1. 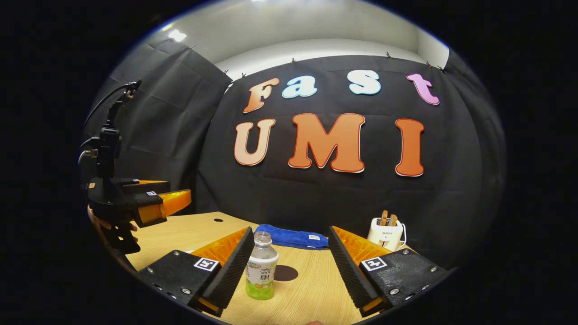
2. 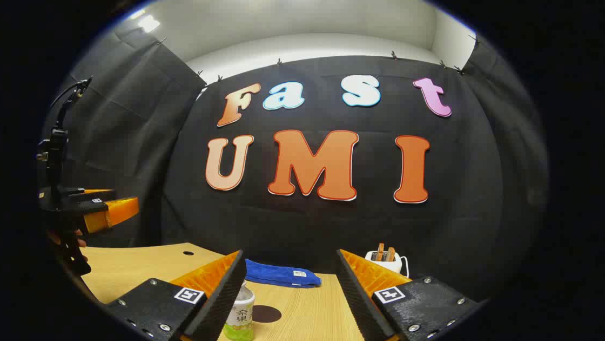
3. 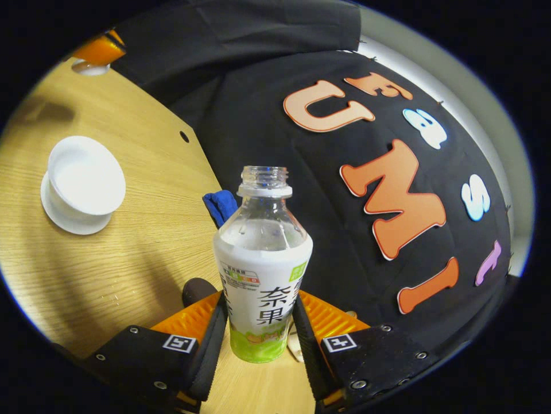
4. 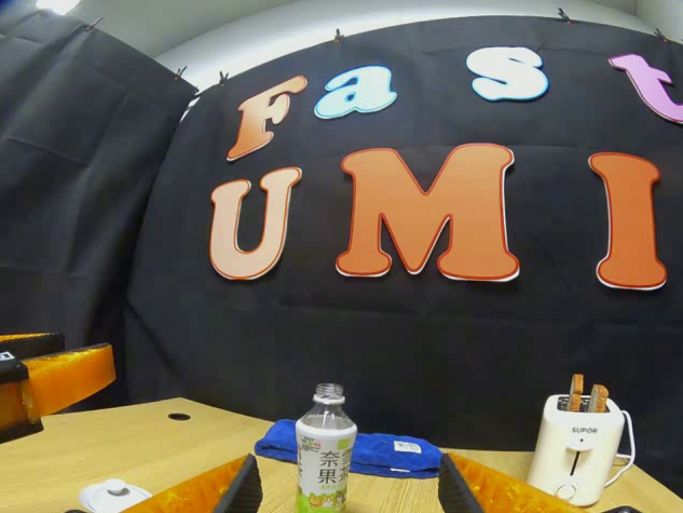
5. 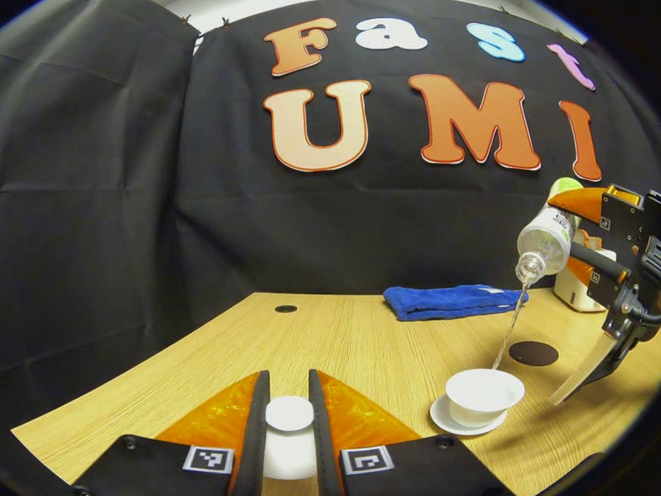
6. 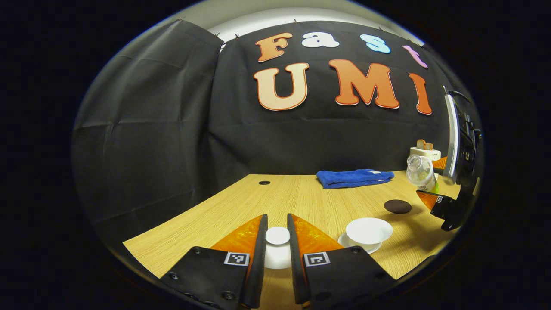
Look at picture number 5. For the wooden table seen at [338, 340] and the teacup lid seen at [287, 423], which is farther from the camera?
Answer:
wooden table
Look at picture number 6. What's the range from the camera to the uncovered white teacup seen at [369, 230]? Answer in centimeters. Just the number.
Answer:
16.7
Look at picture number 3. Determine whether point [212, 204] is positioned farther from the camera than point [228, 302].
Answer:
yes
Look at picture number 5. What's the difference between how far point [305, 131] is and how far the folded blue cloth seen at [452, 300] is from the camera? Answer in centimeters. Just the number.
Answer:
15.1
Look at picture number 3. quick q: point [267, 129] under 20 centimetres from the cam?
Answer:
no
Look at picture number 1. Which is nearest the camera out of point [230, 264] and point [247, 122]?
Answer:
point [230, 264]
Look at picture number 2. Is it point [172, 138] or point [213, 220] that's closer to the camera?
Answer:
point [213, 220]
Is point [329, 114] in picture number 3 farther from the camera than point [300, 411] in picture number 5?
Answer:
yes
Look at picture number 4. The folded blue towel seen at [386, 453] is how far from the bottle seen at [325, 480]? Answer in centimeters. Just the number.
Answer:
27.2
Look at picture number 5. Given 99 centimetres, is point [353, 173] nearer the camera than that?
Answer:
yes
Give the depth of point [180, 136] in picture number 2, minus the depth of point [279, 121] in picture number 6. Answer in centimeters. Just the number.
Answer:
22.3
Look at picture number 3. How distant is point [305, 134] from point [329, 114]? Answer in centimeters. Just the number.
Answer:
13.3
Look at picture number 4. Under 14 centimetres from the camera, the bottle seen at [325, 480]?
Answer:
no
